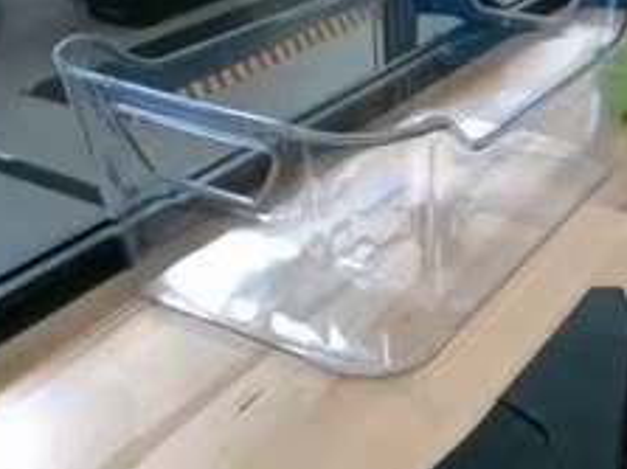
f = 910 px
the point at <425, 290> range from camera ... 0.39 m.
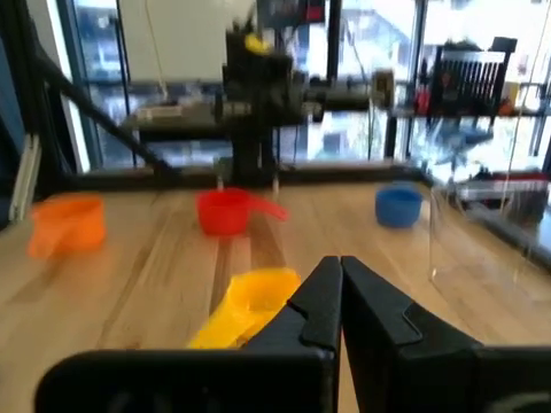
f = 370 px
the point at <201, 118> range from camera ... 1.15 m.
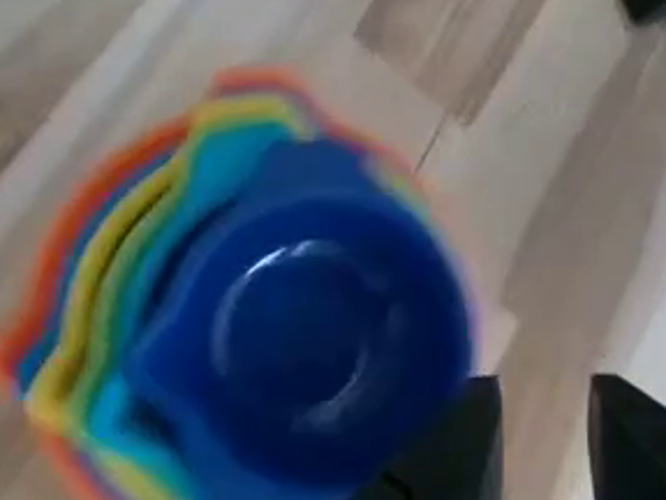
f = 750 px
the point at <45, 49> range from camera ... 0.19 m.
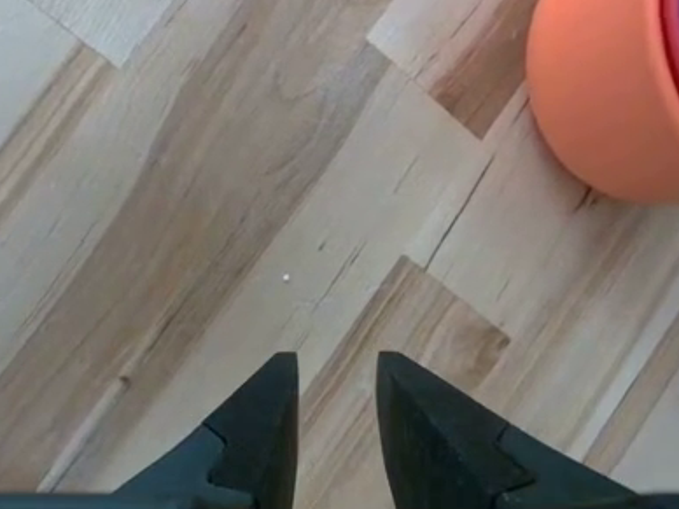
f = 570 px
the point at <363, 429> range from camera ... 0.16 m.
